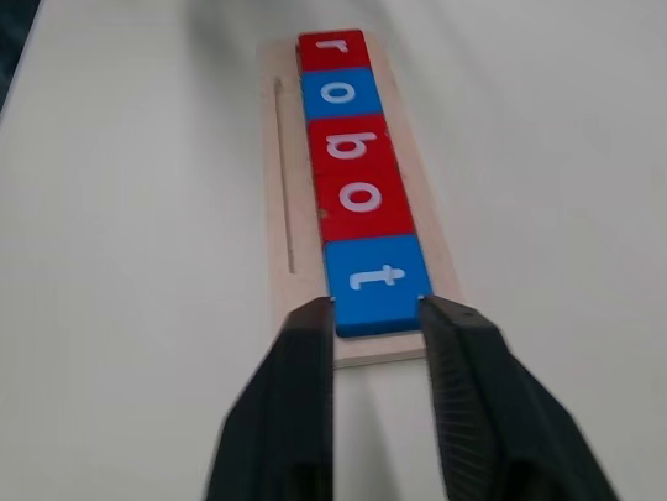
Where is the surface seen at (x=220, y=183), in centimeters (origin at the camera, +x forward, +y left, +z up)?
(19.4, 4.5, 2.6)

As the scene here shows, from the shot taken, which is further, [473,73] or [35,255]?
[473,73]

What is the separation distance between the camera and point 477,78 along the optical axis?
0.227 metres

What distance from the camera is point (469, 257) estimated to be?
17.3cm

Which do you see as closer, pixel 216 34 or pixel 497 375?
pixel 497 375

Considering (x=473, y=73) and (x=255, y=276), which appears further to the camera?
(x=473, y=73)

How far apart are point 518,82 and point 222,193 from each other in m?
0.143

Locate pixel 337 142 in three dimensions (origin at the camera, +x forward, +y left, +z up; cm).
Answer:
(19.1, -0.2, 4.2)

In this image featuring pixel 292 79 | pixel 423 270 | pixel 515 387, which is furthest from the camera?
pixel 292 79

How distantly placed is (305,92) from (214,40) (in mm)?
72

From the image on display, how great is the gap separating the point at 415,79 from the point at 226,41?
0.097 meters

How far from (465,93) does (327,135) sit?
0.072 meters

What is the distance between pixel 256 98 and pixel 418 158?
0.262ft

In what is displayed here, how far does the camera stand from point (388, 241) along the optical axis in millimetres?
166

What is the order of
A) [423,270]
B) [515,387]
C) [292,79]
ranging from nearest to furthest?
[515,387] → [423,270] → [292,79]

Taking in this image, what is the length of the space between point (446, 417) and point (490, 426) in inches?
0.78

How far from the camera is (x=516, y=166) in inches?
7.76

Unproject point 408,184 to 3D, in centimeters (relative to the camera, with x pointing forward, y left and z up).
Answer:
(18.7, -2.9, 2.5)

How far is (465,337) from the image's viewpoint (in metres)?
0.078

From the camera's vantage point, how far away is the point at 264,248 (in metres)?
0.177

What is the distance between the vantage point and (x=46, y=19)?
265 mm

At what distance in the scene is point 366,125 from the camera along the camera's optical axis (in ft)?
0.643

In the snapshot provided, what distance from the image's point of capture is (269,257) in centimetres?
17.4
